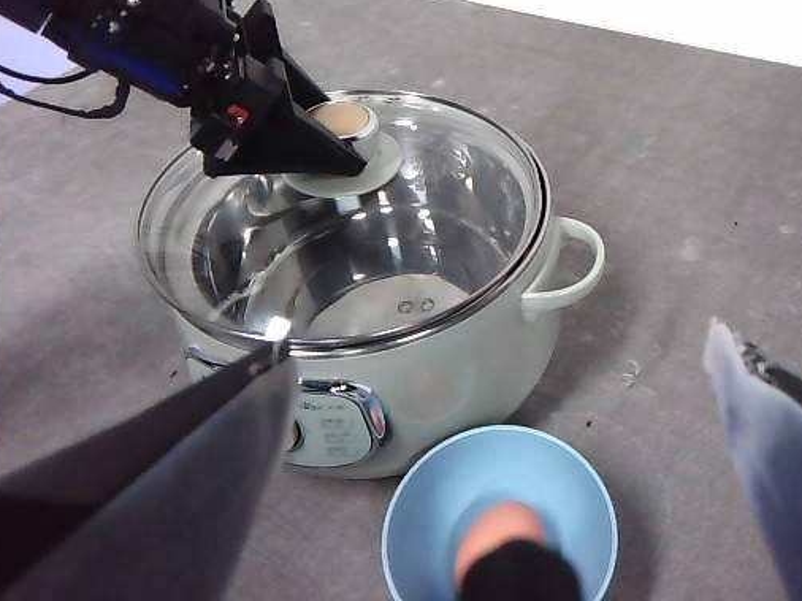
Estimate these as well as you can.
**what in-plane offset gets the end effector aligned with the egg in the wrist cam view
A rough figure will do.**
Left 8 millimeters, down 221 millimeters

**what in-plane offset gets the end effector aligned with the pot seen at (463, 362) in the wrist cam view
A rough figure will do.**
Left 24 millimeters, down 139 millimeters

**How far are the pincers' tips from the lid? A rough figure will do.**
Approx. 382 millimeters

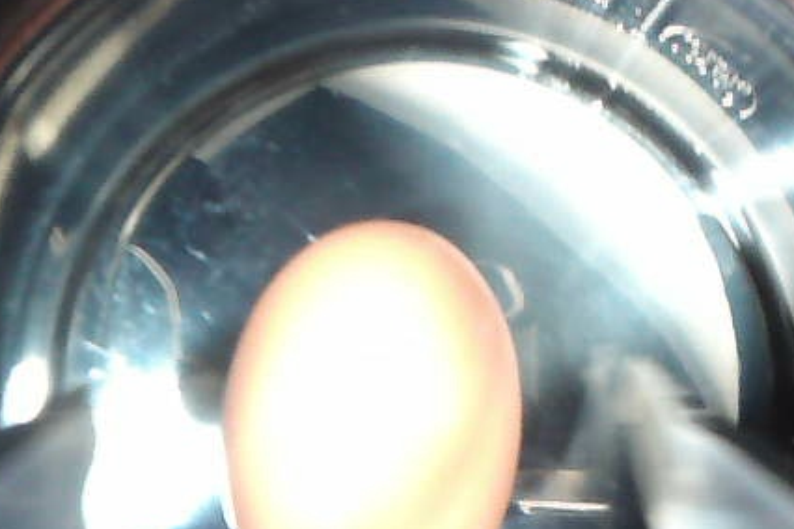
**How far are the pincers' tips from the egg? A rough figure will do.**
Approx. 33 millimeters

